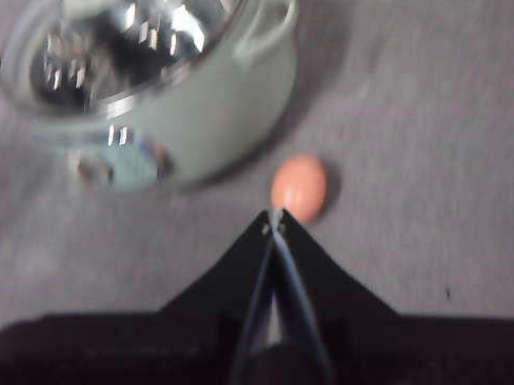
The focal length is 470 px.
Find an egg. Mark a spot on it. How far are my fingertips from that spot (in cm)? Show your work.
Where the fingertips would meet: at (274, 222), depth ≈ 13.4 cm
Egg: at (300, 182), depth ≈ 37.2 cm
Forward = object depth - fingertip depth = 37.2 - 13.4 = 23.8 cm
Right of the fingertips ≈ 2.0 cm
Down from the fingertips ≈ 1.5 cm
Straight-line distance = sqrt(forward^2 + right^2 + down^2) = sqrt(23.8^2 + 2.0^2 + 1.5^2) = 23.9 cm
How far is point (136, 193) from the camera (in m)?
0.47
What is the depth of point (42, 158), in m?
0.54
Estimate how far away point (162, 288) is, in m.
0.40
